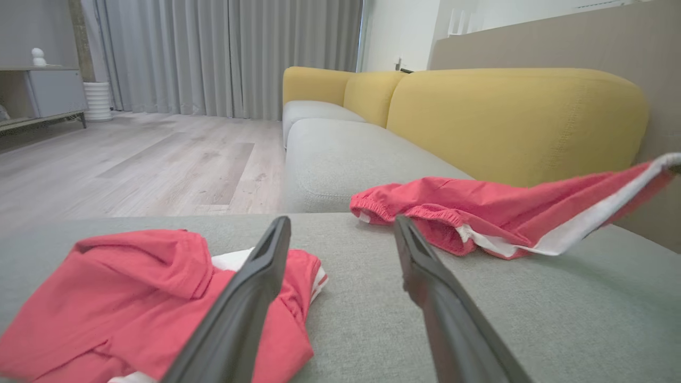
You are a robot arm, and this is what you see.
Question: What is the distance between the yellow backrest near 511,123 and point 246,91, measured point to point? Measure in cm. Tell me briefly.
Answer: The direct distance between the yellow backrest near 511,123 and point 246,91 works out to 318 cm.

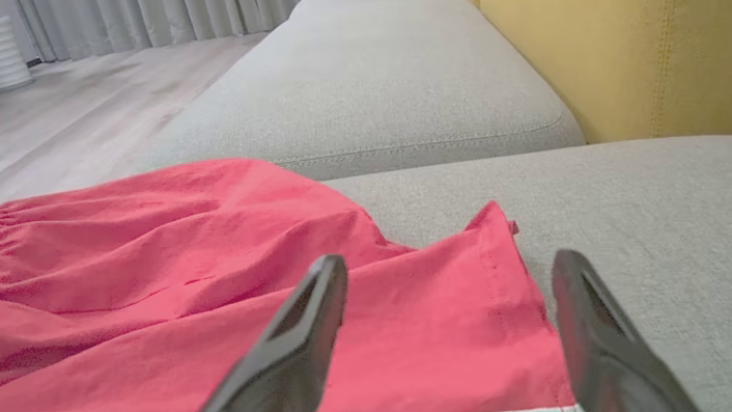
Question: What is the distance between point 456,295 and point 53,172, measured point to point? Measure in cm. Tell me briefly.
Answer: The direct distance between point 456,295 and point 53,172 works out to 179 cm.

